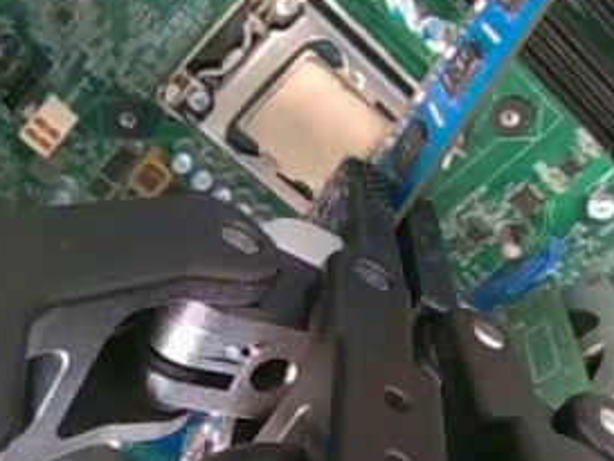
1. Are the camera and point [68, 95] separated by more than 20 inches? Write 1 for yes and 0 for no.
0
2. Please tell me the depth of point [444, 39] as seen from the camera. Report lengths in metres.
0.235
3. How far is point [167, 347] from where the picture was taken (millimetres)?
112
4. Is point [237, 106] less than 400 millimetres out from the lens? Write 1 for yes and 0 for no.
1
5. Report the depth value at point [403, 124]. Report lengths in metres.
0.174
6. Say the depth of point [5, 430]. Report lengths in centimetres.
7.4
